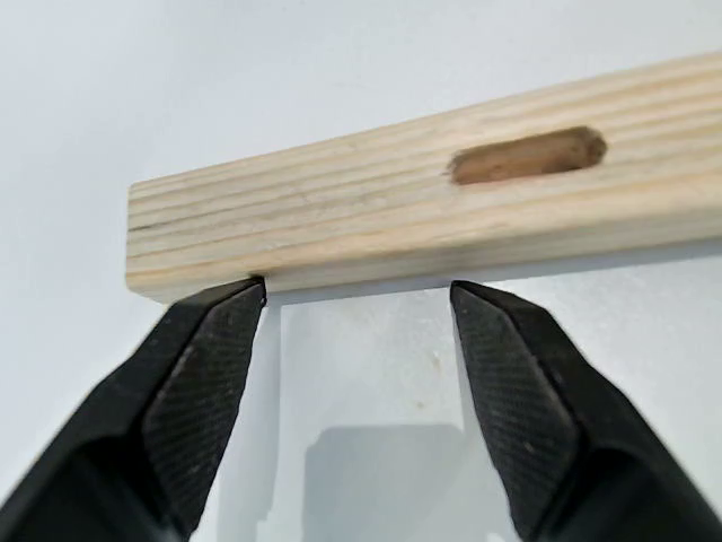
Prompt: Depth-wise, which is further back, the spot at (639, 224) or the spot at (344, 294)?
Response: the spot at (344, 294)

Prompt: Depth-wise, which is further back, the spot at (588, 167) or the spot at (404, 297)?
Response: the spot at (404, 297)

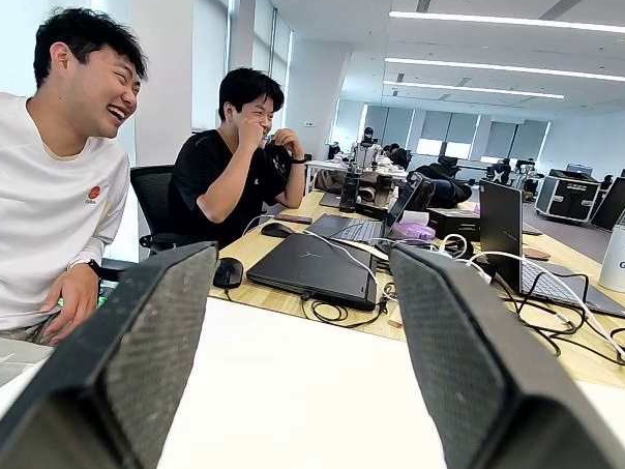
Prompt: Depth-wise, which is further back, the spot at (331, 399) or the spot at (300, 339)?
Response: the spot at (300, 339)

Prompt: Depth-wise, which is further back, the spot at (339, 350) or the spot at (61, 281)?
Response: the spot at (61, 281)

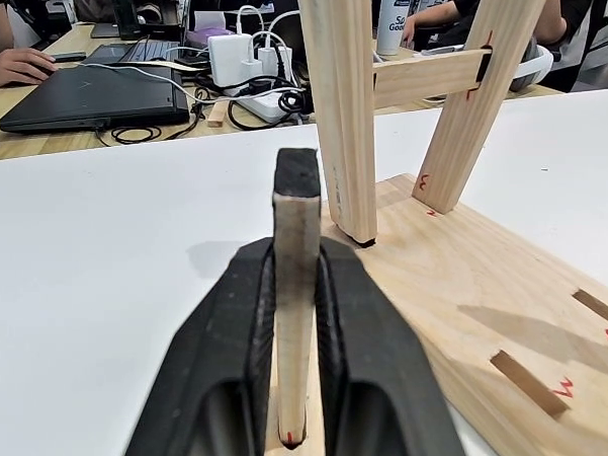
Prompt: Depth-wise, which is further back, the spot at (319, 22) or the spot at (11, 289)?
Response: the spot at (11, 289)

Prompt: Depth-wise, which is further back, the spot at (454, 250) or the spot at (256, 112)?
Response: the spot at (256, 112)

